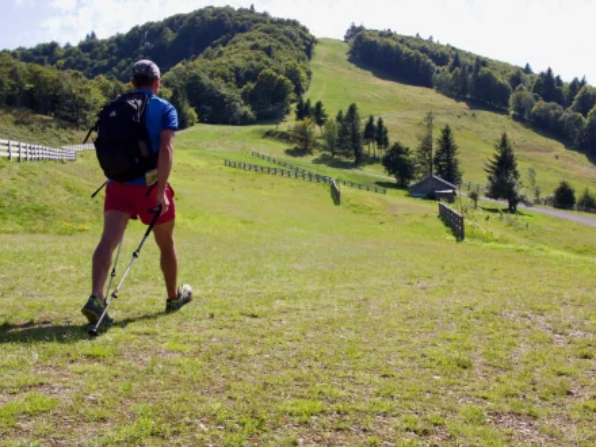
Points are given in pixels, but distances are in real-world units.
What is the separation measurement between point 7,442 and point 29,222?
17133mm

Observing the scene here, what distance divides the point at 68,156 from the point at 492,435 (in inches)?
1736

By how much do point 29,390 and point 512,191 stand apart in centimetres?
8135

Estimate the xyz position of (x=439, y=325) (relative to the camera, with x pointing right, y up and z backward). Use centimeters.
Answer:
(226, -163, -808)

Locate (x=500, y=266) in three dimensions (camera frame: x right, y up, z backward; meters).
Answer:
(6.96, -1.47, -17.29)

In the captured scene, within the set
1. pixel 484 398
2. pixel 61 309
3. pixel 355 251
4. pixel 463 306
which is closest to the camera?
pixel 484 398

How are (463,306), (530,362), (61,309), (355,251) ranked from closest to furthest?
1. (530,362)
2. (61,309)
3. (463,306)
4. (355,251)

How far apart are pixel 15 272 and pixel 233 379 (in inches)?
267

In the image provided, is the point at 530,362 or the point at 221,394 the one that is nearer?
the point at 221,394

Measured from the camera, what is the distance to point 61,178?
26981mm

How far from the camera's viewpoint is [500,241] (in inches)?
1372

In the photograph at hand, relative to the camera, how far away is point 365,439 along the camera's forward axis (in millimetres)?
4215

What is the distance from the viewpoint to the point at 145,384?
4978 mm

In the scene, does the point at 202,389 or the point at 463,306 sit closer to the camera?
the point at 202,389

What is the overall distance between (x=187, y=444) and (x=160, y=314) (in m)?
3.89

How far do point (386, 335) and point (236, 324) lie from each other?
218 cm

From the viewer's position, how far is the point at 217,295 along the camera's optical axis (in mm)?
9319

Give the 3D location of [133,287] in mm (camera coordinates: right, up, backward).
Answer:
(-3096, -1216, -9821)

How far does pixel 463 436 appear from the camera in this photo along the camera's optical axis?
4.35 m

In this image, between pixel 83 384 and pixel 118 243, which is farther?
pixel 118 243

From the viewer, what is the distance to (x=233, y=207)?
36.2 m

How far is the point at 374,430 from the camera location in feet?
14.4

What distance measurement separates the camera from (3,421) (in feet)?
13.3
